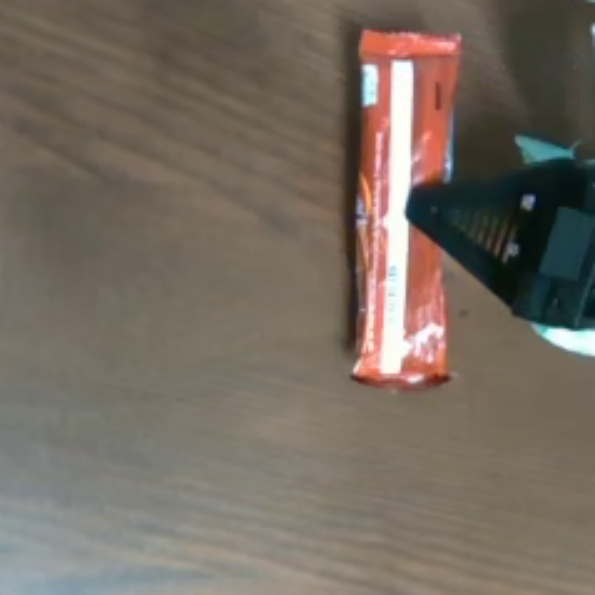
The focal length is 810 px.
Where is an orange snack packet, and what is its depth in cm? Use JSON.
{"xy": [412, 58], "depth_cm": 40.3}
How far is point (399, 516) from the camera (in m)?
0.450
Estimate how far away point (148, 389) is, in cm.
40.5
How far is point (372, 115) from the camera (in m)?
0.409
